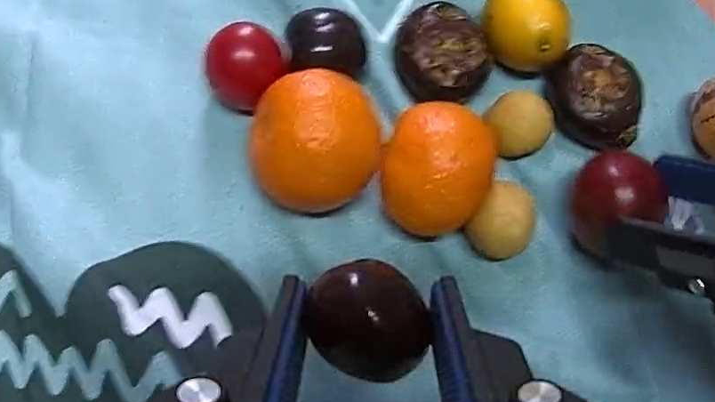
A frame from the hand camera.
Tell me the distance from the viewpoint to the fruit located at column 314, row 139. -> 6.4 in.
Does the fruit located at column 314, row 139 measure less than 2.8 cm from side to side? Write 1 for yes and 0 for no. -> 0
